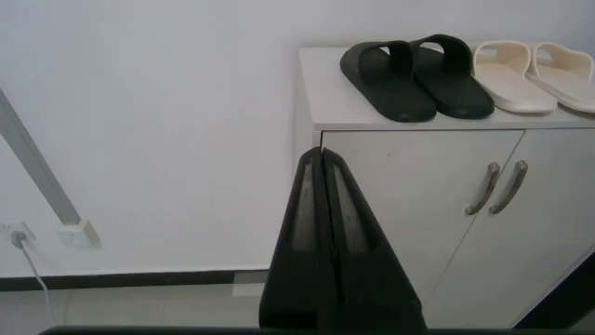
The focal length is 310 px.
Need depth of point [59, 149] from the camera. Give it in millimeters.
555 millimeters

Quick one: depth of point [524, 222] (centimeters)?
40.9 centimeters

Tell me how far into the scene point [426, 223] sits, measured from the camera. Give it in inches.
15.3 inches

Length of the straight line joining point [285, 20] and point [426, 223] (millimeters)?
357 millimeters

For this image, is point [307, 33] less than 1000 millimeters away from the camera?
Yes

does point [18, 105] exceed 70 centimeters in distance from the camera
No

